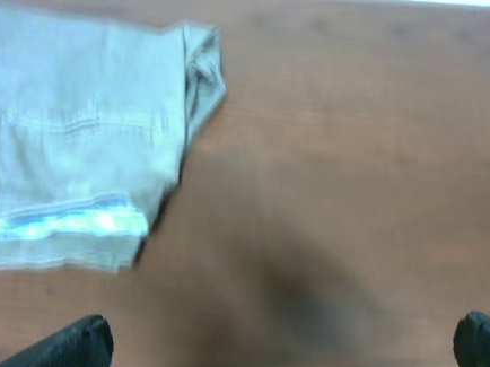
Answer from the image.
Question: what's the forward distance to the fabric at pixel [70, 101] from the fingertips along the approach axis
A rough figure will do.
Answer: 27 cm.

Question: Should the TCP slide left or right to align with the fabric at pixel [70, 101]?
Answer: Pretty sure it's left.

